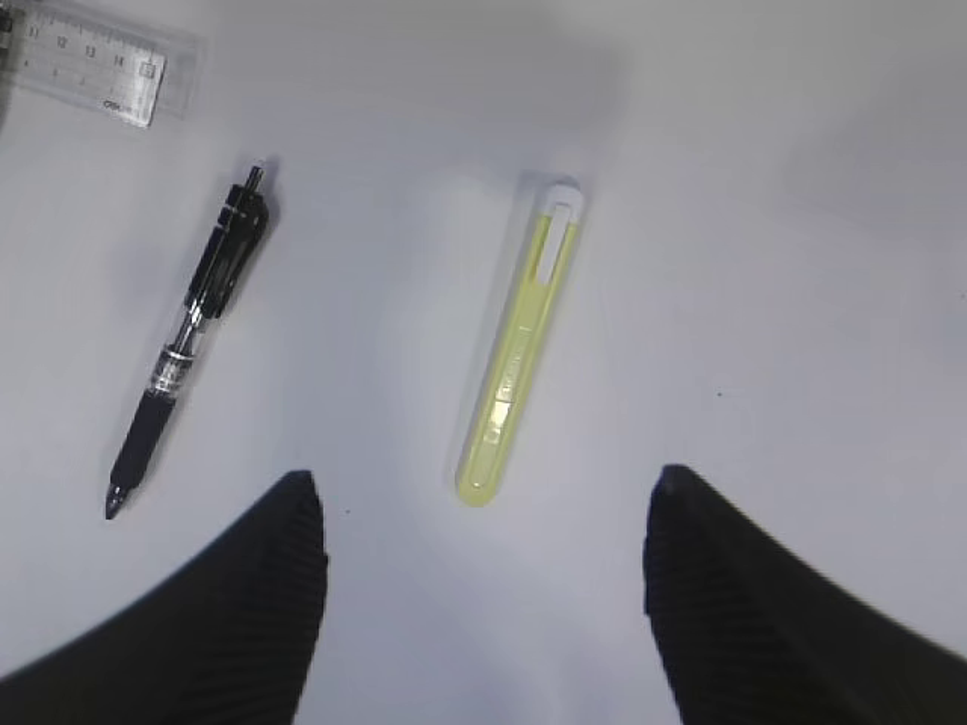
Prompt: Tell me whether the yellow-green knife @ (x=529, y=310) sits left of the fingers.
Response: no

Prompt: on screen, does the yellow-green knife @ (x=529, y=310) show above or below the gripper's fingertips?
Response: The yellow-green knife @ (x=529, y=310) appears above the gripper's fingertips in the picture.

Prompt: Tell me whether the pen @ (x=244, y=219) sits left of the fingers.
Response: yes

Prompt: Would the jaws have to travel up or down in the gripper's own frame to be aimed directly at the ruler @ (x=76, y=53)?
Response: It's up.

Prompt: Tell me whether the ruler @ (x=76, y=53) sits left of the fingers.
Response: yes

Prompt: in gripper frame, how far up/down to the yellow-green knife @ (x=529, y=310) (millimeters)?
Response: You'd move 33 mm down.

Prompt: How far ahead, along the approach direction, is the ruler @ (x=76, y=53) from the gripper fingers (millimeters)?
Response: The ruler @ (x=76, y=53): 181 mm.

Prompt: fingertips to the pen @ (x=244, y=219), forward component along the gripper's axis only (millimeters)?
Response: 163 mm in the pointing direction.

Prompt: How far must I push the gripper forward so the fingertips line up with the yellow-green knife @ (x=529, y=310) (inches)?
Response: Still 6.0 in.

